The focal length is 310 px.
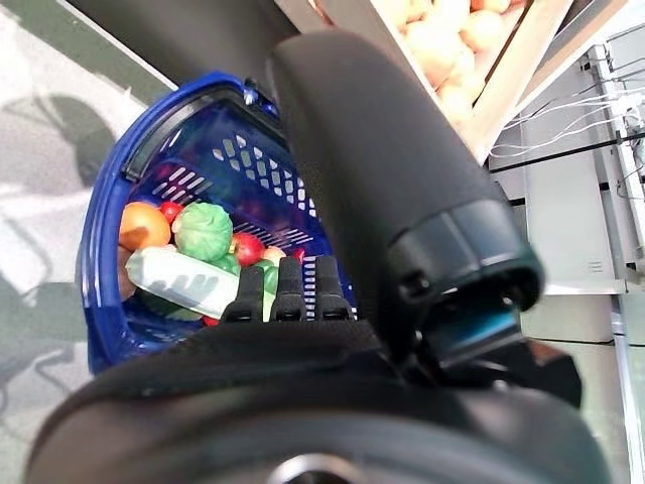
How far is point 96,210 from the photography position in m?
0.235

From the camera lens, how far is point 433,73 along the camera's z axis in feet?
1.185

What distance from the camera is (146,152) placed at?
26.8 centimetres

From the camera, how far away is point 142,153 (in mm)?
265

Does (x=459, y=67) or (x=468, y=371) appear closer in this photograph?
(x=468, y=371)

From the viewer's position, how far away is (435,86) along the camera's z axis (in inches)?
15.04

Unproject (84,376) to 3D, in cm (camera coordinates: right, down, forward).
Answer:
(-28.8, 17.3, 37.5)

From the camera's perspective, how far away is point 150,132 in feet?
0.892

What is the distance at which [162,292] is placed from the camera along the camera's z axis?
452mm

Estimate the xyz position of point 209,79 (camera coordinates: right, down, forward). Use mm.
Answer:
(-112, -161, 313)

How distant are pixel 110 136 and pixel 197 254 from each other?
0.204 meters

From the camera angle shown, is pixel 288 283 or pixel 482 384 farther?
pixel 288 283

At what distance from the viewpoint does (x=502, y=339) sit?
0.056 metres

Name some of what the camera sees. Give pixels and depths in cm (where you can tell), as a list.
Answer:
- green vegetable (203,230): 50.1 cm
- basket (151,171)

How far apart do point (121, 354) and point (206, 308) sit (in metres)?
0.258

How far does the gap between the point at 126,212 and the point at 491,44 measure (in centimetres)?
57.6

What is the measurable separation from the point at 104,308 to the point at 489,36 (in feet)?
1.706

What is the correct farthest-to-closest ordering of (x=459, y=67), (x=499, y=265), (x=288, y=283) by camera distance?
(x=459, y=67) > (x=288, y=283) > (x=499, y=265)
